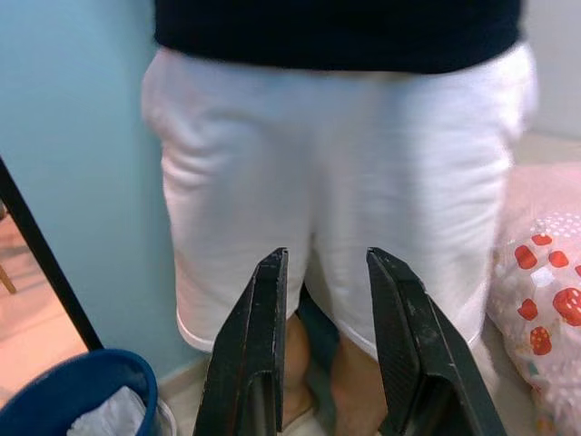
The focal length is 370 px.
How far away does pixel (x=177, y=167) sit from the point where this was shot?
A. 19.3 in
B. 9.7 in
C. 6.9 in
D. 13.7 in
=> D
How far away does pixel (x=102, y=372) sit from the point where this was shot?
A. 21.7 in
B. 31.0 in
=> B
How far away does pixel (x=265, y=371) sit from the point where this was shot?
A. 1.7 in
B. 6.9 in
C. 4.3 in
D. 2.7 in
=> D
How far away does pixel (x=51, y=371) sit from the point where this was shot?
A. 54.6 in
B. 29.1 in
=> B
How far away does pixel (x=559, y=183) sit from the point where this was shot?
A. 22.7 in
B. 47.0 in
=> A
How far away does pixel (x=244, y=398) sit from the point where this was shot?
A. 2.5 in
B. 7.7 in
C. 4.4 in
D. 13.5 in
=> A
